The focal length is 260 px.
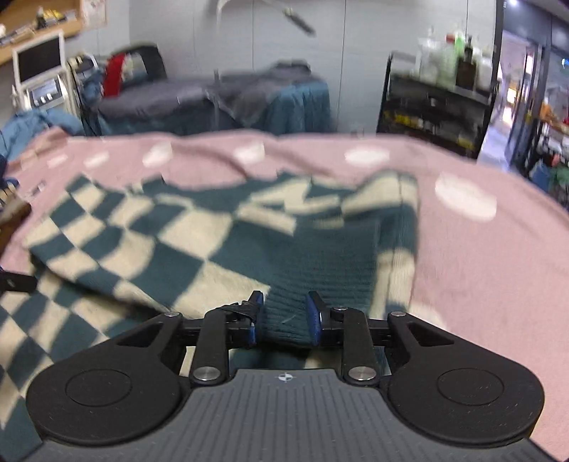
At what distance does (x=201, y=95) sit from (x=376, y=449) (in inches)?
38.45

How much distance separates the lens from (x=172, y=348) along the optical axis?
71 mm

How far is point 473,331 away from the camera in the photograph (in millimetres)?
117

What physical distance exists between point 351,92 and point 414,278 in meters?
1.279

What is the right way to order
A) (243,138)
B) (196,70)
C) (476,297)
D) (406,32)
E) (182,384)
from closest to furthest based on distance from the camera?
(182,384) → (476,297) → (243,138) → (406,32) → (196,70)

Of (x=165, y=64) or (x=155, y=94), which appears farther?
(x=165, y=64)

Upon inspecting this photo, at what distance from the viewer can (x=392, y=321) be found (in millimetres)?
83

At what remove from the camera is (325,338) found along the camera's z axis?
8.7 centimetres

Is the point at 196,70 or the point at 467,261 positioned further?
the point at 196,70

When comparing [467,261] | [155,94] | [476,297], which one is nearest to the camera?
[476,297]

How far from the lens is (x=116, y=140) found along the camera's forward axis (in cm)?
58.3

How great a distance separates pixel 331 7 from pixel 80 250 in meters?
1.413

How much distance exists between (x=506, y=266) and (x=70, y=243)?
16.58 inches

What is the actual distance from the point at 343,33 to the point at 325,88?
343mm

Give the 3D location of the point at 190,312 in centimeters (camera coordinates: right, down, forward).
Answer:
(-6.2, 5.2, 15.6)

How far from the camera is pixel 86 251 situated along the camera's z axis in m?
0.217

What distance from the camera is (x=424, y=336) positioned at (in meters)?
0.074

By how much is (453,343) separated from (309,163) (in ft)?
1.041

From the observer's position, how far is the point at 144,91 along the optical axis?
131.2 centimetres

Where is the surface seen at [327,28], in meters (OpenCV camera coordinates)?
(0.203, -1.020, 1.031)

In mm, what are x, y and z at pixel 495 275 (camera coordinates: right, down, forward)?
(149, 32, 145)

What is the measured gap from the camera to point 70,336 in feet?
0.475
